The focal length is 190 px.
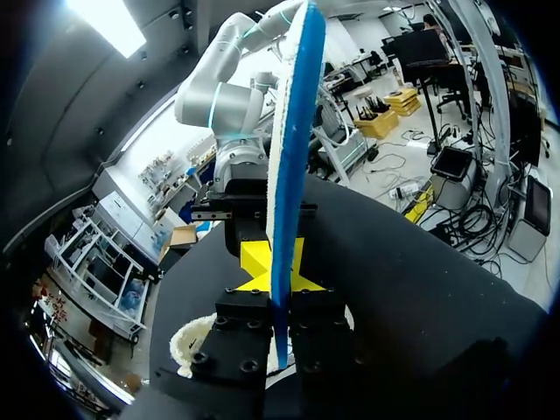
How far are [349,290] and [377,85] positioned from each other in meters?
4.993

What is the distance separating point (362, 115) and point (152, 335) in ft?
8.268

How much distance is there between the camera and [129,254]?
100.59 inches

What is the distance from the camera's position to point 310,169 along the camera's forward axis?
197.7 centimetres

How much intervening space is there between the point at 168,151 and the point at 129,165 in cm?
119.6

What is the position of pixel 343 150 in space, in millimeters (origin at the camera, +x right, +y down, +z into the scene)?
(562, -499, 1573)

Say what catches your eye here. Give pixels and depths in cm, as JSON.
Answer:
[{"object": "insole", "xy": [293, 131], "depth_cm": 5.1}]

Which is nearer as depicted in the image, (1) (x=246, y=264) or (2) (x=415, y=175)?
(1) (x=246, y=264)

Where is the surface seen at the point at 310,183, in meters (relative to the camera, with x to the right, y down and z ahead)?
(0.070, -0.055, 0.453)

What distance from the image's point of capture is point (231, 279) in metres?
0.357

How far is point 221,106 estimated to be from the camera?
0.850ft

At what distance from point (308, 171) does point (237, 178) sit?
72.68 inches

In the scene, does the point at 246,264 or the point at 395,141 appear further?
the point at 395,141

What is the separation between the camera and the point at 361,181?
1.521 m

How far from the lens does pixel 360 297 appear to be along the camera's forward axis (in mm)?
191

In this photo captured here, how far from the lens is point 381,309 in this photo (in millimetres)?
164

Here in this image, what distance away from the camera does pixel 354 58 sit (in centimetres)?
420.3

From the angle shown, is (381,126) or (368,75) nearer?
(381,126)
